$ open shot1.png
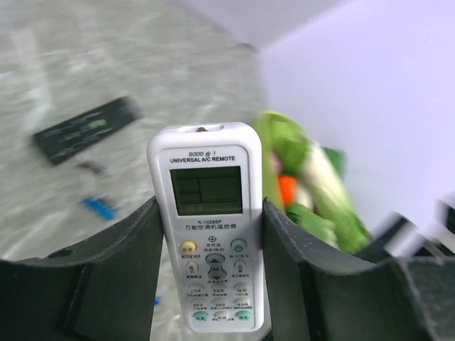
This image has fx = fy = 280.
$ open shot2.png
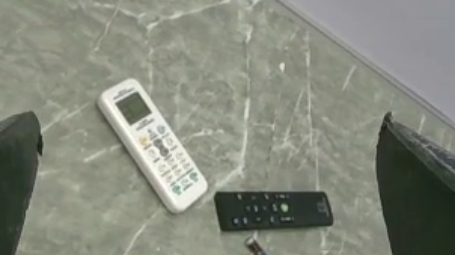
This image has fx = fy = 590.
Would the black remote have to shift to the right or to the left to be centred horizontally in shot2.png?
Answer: left
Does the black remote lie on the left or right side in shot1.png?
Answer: left
